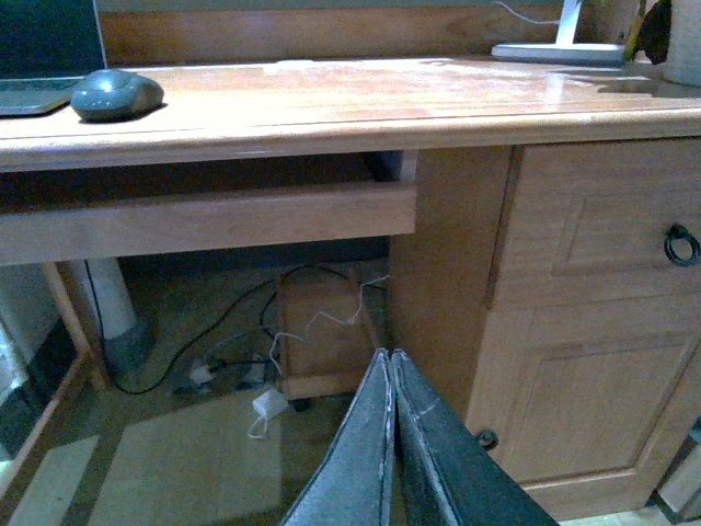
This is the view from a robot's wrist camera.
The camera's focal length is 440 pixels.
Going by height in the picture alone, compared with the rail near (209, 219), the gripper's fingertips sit lower.
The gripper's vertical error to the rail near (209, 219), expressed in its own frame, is 80 millimetres down.
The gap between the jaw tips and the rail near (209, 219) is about 306 millimetres.
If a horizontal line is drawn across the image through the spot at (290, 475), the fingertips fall above it.
